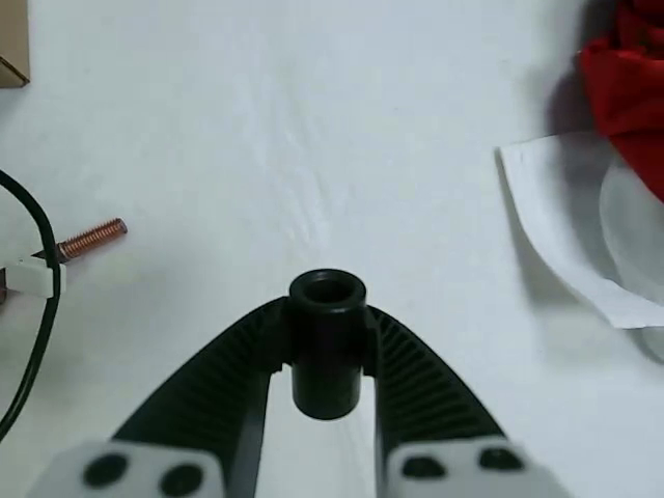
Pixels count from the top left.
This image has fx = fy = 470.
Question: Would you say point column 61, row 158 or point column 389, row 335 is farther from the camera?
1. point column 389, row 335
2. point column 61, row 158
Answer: 2

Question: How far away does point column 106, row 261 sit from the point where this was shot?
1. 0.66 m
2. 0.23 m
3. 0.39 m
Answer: 2

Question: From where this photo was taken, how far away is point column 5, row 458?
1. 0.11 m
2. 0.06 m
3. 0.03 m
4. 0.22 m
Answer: 4

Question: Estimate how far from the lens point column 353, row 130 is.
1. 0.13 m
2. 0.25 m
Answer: 2

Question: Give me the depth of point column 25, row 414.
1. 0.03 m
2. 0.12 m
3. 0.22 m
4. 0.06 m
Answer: 3

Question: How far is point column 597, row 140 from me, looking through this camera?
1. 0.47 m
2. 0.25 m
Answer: 2

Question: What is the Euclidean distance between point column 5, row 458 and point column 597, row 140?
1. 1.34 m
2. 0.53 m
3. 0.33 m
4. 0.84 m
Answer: 3

